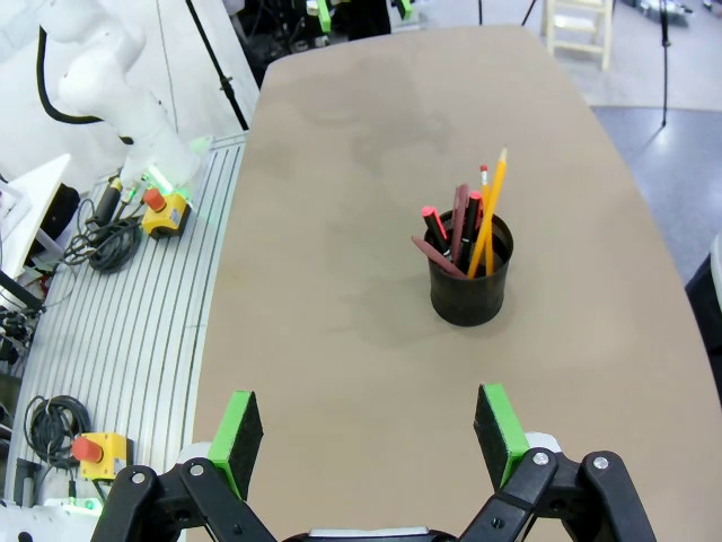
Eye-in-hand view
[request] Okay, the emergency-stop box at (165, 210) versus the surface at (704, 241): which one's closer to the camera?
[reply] The closer one is the emergency-stop box at (165, 210).
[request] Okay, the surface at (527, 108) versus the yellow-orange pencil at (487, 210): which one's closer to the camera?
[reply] The closer one is the yellow-orange pencil at (487, 210).
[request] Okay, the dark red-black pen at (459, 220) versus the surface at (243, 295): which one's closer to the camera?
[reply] The closer one is the dark red-black pen at (459, 220).
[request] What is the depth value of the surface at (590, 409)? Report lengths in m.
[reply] The camera is 0.354 metres from the surface at (590, 409).
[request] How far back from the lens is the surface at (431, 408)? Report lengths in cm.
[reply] About 39.3 centimetres.
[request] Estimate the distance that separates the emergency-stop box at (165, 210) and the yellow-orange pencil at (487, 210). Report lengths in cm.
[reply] approx 66.0 centimetres
